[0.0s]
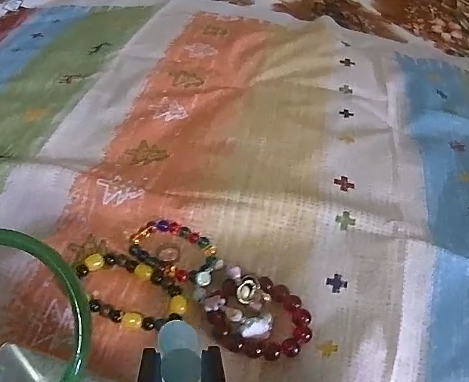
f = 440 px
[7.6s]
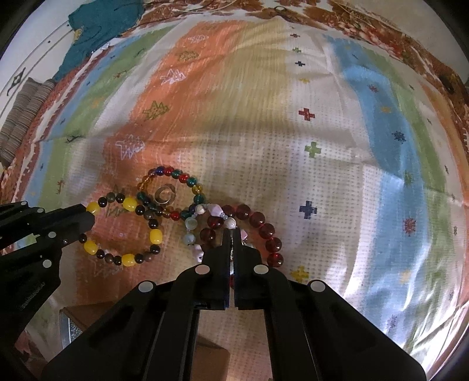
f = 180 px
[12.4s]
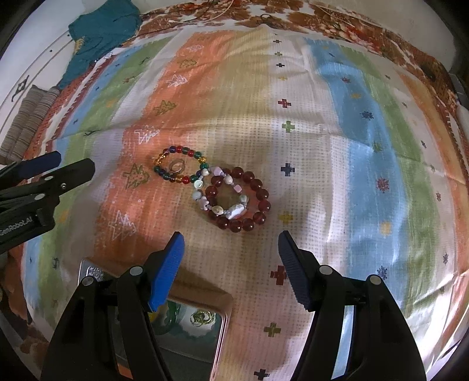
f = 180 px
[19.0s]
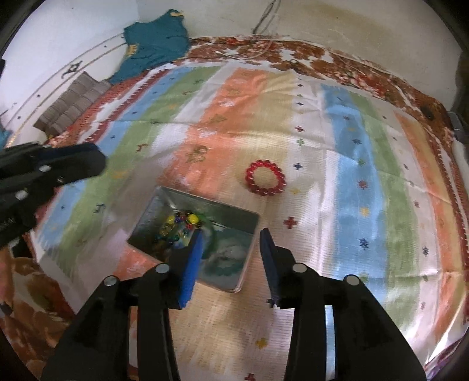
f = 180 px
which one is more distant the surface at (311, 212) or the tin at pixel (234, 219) The surface at (311, 212).
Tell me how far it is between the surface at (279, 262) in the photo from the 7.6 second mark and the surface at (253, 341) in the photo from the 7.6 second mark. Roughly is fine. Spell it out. Seventy-seven millimetres.
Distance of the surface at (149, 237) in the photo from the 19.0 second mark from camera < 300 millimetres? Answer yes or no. Yes.
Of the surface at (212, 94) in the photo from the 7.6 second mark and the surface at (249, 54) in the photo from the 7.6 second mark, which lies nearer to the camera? The surface at (212, 94) in the photo from the 7.6 second mark.
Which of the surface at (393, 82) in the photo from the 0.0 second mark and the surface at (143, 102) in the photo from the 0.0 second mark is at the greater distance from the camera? The surface at (393, 82) in the photo from the 0.0 second mark.
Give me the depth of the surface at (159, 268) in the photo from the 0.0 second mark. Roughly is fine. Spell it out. Three hundred twenty-four millimetres.
